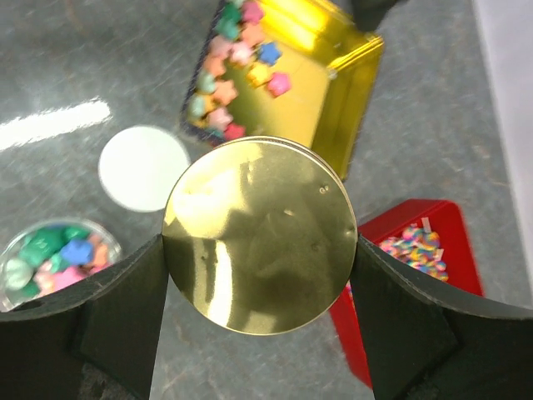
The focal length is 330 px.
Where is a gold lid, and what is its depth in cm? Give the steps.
Location: (260, 231)
Endpoints: (225, 144), (294, 329)
Apparent size = √((294 − 225)² + (329 − 144)²) = 197 px
Actual size ≈ 8.1 cm
Distance from the camera = focal length × actual size / apparent size = 330 × 8.1 / 197 = 13.6 cm
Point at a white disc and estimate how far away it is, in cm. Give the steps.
Location: (143, 162)
Endpoints: (119, 203), (162, 130)
Apparent size = √((162 − 119)² + (203 − 130)²) = 85 px
Actual size ≈ 8.0 cm
Distance from the camera = focal length × actual size / apparent size = 330 × 8.0 / 85 = 31.1 cm
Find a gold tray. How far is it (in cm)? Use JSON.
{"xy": [330, 60], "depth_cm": 37.7}
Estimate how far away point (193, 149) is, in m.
0.33
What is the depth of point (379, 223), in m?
0.39
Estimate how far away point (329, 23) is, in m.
0.34
